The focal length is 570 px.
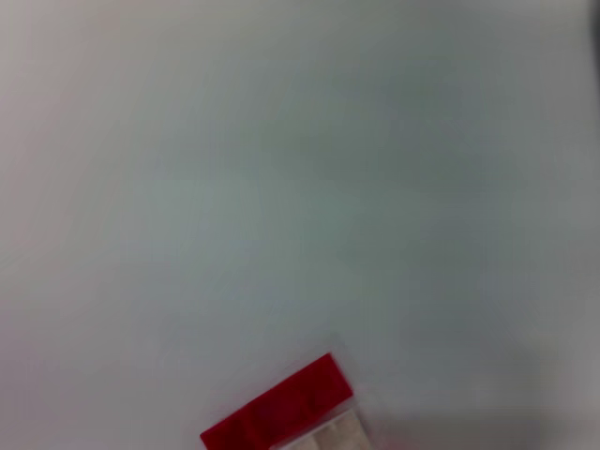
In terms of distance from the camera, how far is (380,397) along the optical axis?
0.196 meters

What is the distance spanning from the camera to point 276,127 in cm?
22.0

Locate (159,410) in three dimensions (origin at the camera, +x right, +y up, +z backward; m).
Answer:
(-0.047, -0.059, -0.185)

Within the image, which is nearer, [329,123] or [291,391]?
[291,391]

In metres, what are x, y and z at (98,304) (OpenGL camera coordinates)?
(-0.069, -0.025, -0.192)

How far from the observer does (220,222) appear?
20.6cm

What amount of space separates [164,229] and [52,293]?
42mm

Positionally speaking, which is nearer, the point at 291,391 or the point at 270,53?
the point at 291,391

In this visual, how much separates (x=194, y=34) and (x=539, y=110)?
145mm

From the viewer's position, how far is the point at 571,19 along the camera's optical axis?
0.837 ft

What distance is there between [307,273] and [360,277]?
2.0cm

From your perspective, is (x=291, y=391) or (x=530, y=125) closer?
(x=291, y=391)

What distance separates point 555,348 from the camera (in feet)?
0.691

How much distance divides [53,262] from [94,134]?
49 mm

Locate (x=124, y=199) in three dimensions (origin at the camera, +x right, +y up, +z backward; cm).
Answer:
(-6.5, 1.1, -20.3)

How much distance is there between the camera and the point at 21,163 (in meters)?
0.202

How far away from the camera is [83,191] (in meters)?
0.202

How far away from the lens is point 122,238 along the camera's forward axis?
199 mm

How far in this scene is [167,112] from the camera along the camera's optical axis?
8.46 inches

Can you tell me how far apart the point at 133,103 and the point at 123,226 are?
4.8cm

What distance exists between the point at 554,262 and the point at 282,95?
0.124m
